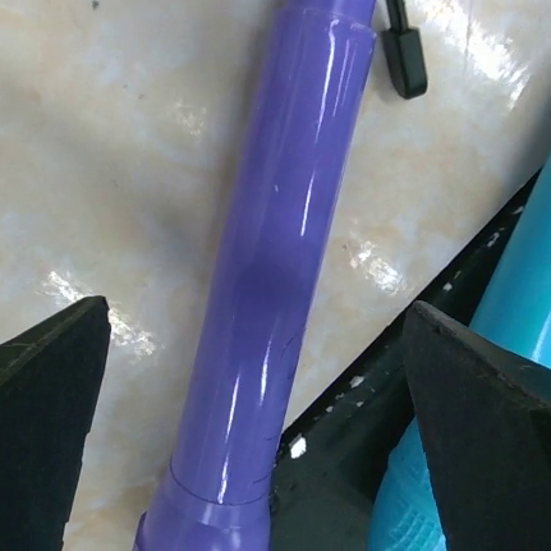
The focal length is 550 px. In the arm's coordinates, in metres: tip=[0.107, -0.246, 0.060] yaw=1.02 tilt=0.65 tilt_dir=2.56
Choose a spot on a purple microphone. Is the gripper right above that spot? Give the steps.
Purple microphone: at (206, 515)
Spot straight below the gripper: (249, 294)
Error right in the picture ~ -0.014 m
Error up in the picture ~ -0.073 m
Picture right, in the arm's axes = (cos(yaw), sin(yaw)) = (cos(1.02), sin(1.02)) = (0.523, 0.852)
Picture up, in the arm's axes = (-sin(yaw), cos(yaw)) = (-0.852, 0.523)
Move = error right * picture right + error up * picture up = -0.014 * (0.523, 0.852) + (-0.073) * (-0.852, 0.523) = (0.055, -0.050) m
New position = tip + move = (0.107, -0.246) + (0.055, -0.050) = (0.162, -0.296) m
Length of the move = sqrt(0.055**2 + (-0.050)**2) = 0.074 m
Lined up (within 0.02 m)? 0.074 >= 0.02, so no
